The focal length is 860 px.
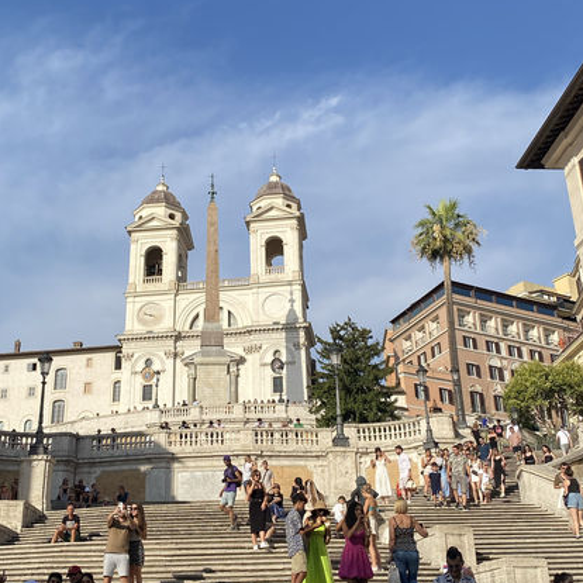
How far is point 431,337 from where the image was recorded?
3138 inches

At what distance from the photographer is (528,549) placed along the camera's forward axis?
661 inches

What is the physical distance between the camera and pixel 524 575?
510 inches

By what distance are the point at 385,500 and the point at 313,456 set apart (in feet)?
27.2

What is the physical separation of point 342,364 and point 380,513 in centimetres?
2904

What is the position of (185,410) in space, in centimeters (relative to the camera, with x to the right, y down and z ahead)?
(-626, 700, 5029)

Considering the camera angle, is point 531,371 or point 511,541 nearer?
point 511,541

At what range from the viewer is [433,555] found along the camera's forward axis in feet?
49.4

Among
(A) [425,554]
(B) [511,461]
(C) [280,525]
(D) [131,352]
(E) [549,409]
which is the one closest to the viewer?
(A) [425,554]

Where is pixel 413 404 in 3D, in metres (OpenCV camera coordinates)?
(10.69, 9.98, 76.44)

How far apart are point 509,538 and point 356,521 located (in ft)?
22.3

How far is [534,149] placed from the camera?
24.5 meters

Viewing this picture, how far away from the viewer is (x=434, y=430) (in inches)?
1223

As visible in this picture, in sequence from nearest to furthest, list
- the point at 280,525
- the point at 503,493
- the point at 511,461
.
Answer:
the point at 280,525 → the point at 503,493 → the point at 511,461

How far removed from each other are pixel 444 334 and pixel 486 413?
777 cm

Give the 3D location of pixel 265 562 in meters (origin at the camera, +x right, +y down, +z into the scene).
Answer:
(-0.47, 4.82, 15.33)

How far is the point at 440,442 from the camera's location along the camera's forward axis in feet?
100

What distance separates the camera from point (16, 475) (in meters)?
30.6

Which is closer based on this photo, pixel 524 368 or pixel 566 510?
pixel 566 510

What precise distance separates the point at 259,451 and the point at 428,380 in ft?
156

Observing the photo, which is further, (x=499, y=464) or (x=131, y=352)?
(x=131, y=352)

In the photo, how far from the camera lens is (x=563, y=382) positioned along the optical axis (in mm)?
49299

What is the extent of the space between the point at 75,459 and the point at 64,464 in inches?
20.6
